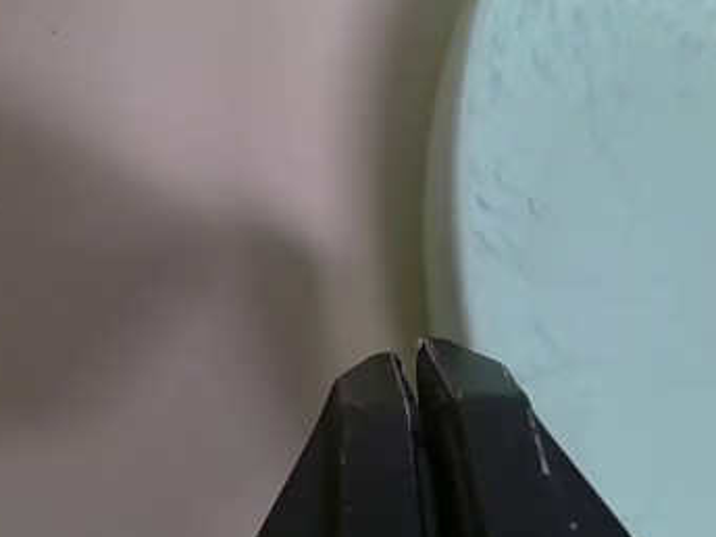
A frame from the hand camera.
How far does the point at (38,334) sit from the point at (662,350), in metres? The distance is about 0.117 m.
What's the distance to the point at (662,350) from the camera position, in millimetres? I'd say 163 mm.
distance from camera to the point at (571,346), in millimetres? The point at (571,346) sits about 145 mm away.
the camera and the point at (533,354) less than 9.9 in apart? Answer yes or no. Yes.
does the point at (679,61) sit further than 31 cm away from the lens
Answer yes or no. No.
